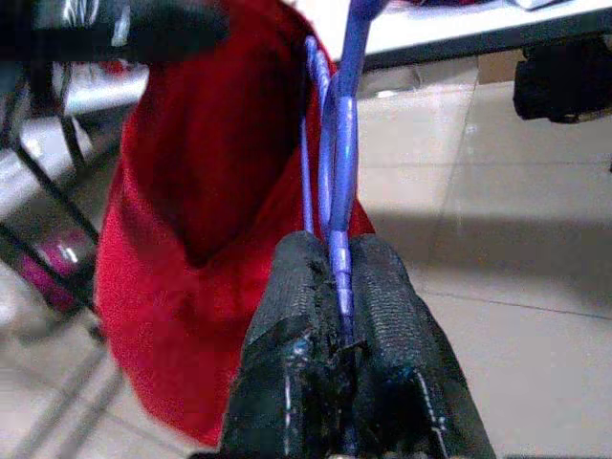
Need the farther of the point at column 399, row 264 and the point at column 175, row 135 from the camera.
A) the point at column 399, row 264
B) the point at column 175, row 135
B
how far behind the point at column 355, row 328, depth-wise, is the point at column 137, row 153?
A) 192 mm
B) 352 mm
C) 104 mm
C
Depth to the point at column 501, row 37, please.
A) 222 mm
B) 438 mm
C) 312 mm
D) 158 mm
C
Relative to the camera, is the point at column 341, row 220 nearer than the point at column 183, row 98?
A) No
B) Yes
B
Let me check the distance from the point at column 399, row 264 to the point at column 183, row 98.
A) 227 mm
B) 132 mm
B
